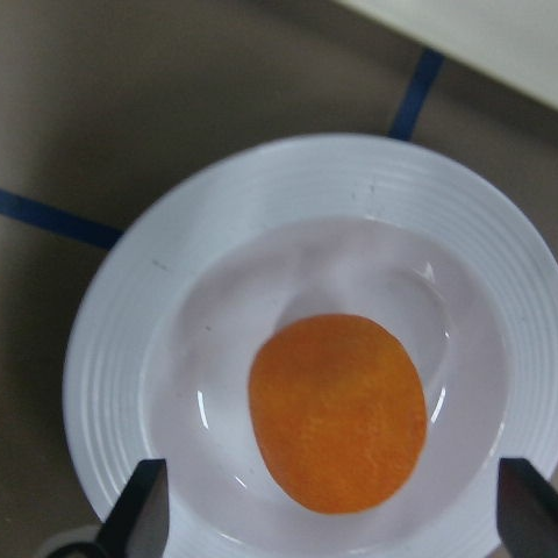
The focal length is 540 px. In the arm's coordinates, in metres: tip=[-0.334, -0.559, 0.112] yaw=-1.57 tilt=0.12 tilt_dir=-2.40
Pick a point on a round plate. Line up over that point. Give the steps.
Round plate: pixel (373, 227)
Spot straight below the gripper: (295, 362)
Gap right in the picture ≈ 0.031 m
Gap up in the picture ≈ 0.066 m
Picture right, in the arm's axes = (cos(yaw), sin(yaw)) = (cos(-1.57), sin(-1.57)) = (0.001, -1.000)
Picture up, in the arm's axes = (-sin(yaw), cos(yaw)) = (1.000, 0.001)
Move = gap right × picture right + gap up × picture up = 0.031 × (0.001, -1.000) + 0.066 × (1.000, 0.001) = (0.066, -0.031) m
Goal = tip + move = (-0.334, -0.559) + (0.066, -0.031) = (-0.268, -0.590) m
Length of the move = √(0.066² + (-0.031)²) = 0.073 m
Lined up to begin with (within 0.02 m)? 0.073 ≥ 0.02, so no
